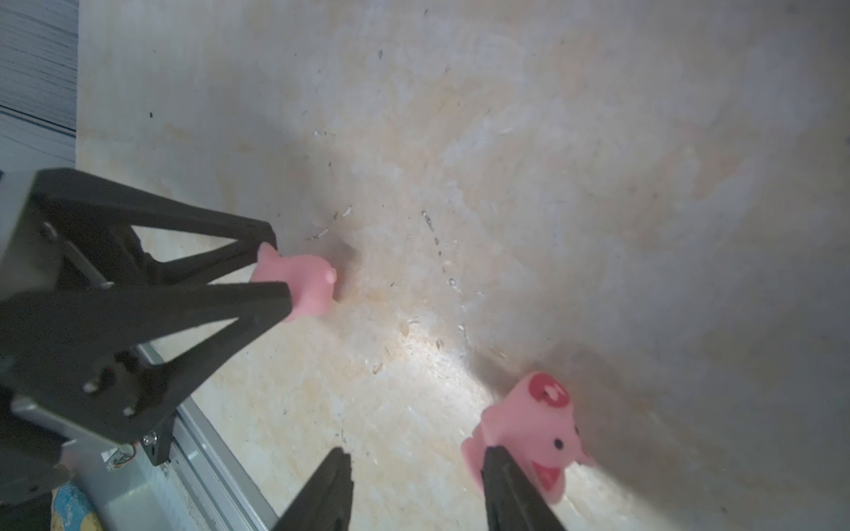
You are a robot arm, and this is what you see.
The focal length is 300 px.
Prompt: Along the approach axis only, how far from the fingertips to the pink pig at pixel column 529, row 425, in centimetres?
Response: roughly 0.5 centimetres

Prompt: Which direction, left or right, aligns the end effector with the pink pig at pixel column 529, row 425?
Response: right

